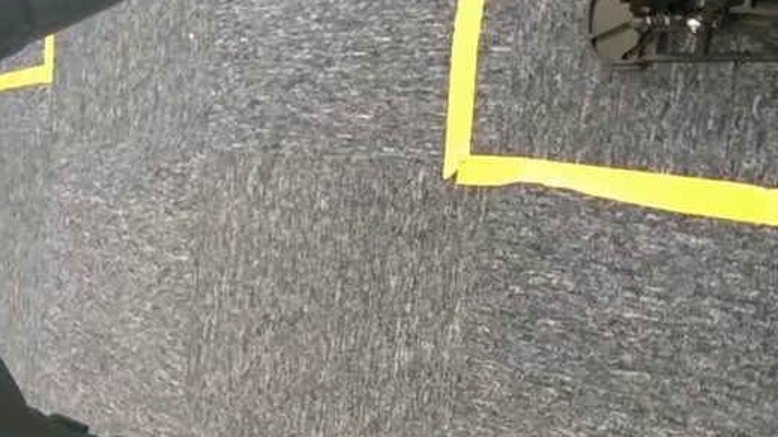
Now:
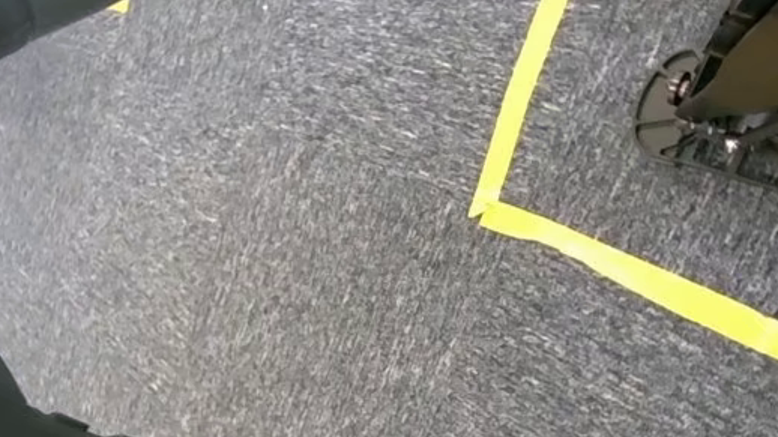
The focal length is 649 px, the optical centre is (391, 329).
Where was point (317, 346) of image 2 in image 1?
[319, 351]
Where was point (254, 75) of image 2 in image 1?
[195, 104]
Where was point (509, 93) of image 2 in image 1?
[456, 48]
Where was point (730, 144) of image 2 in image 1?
[692, 23]
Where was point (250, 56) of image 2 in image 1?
[186, 87]
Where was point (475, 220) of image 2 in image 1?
[451, 180]
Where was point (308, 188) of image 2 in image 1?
[274, 198]
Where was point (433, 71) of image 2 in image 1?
[374, 49]
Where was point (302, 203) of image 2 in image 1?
[272, 214]
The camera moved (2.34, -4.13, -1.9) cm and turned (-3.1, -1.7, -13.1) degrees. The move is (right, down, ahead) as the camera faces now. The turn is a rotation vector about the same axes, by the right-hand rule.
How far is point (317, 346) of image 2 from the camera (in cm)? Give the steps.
Match in image 1: (319, 351)
Lens distortion: small
Without the rotation = (319, 351) rotated by (3.1, 1.7, 13.1) degrees = (339, 302)
Parallax in y = 302 - 346 = -44 px
Pixels from centre = 302 - 329 = -27 px
Depth = (focal length * move down - pixels from centre * move ahead) / parallax = (649 * (-4.13) - (-27) * (-1.9)) / (-44) = (-2680.37 - 51.3) / (-44) = -2731.67 / (-44) = 62.1 cm
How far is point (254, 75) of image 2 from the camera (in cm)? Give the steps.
Match in image 1: (195, 104)
Lens distortion: small
Without the rotation = (195, 104) rotated by (3.1, 1.7, 13.1) degrees = (272, 29)
Parallax in y = 29 - 75 = -46 px
Pixels from centre = 29 - 329 = -300 px
Depth = (focal length * move down - pixels from centre * move ahead) / parallax = (649 * (-4.13) - (-300) * (-1.9)) / (-46) = (-2680.37 - 570) / (-46) = -3250.37 / (-46) = 70.7 cm
